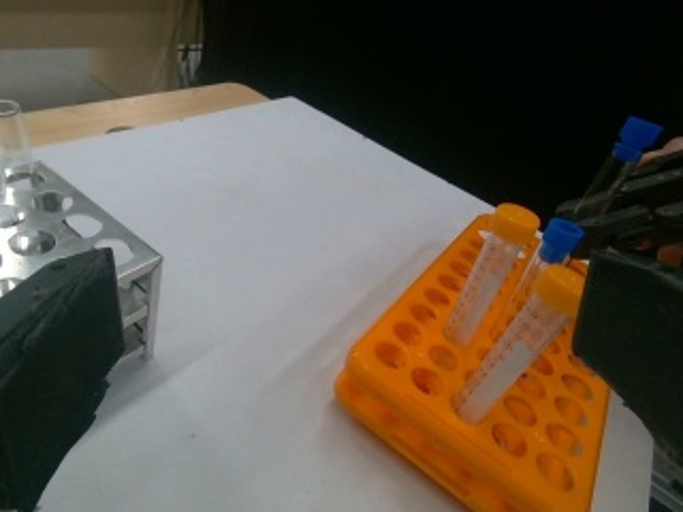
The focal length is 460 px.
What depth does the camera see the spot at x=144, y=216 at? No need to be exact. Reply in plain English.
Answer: Depth: 346 mm.
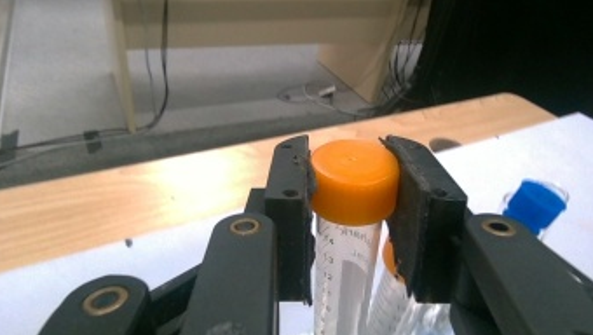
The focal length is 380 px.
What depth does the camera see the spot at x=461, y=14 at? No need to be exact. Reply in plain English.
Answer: Depth: 1301 mm.
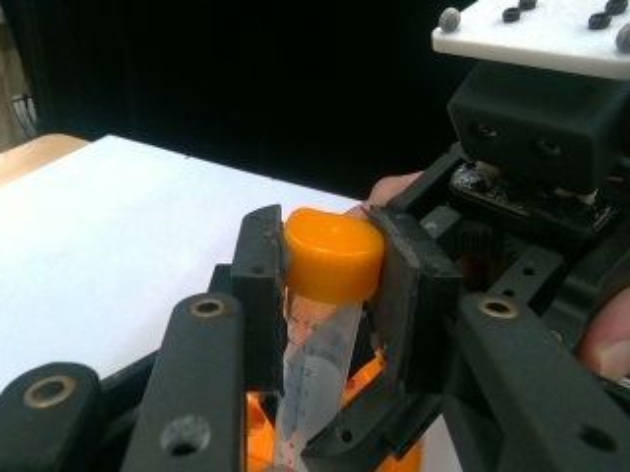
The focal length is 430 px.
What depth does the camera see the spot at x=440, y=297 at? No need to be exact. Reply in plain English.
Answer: Depth: 75 mm.
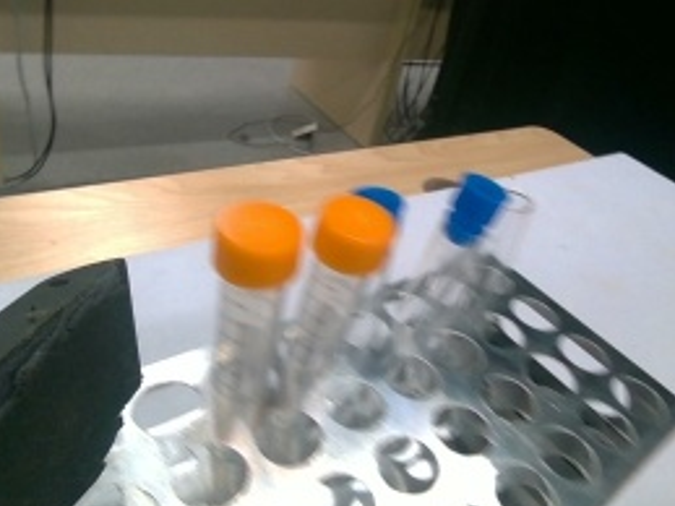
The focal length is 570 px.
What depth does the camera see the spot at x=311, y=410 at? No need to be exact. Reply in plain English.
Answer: Depth: 161 mm.
